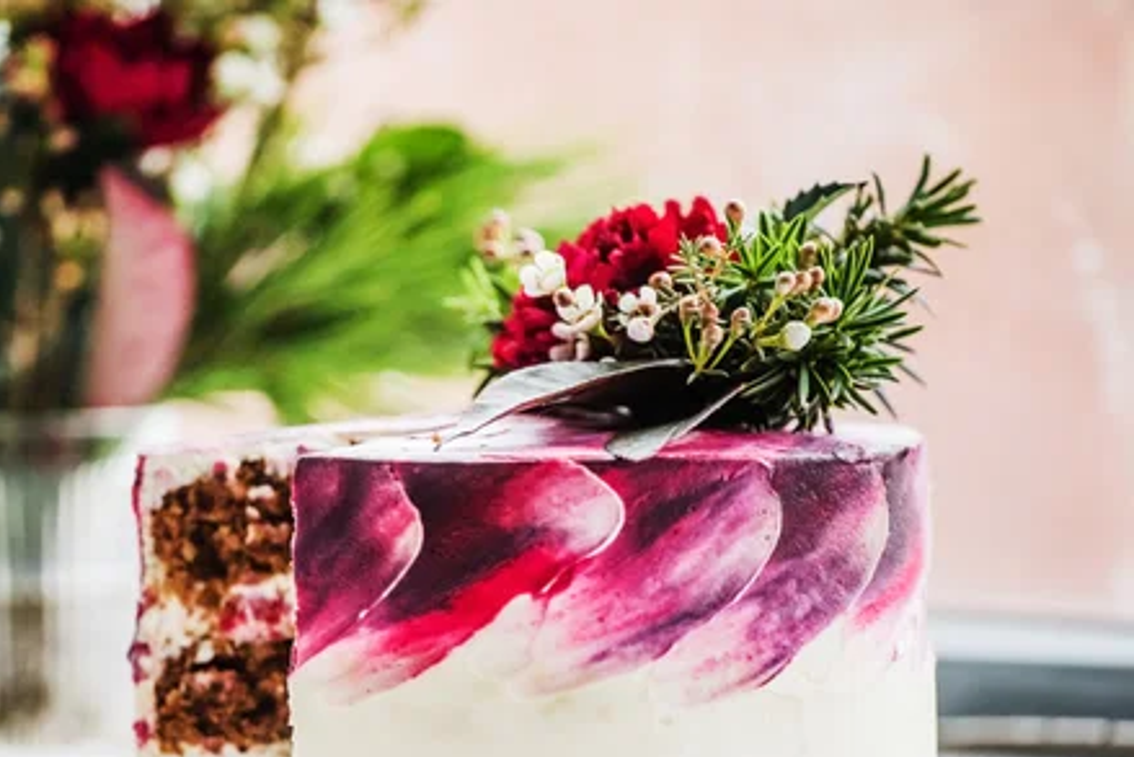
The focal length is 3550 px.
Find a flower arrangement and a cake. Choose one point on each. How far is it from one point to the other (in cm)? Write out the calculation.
Flower arrangement: pixel (709, 308), depth ≈ 83.0 cm
Cake: pixel (610, 680), depth ≈ 82.7 cm
Gap across the image ≈ 9.0 cm
Depth gap = 83.0 − 82.7 = 0.3 cm
Straight-line distance = √(gap across the image² + depth gap²) = √(9.0² + 0.3²) = 9.0 cm
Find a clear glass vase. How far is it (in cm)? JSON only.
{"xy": [19, 592], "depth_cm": 110.5}
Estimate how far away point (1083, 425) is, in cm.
123.7
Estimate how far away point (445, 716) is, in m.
0.83
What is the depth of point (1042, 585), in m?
1.26
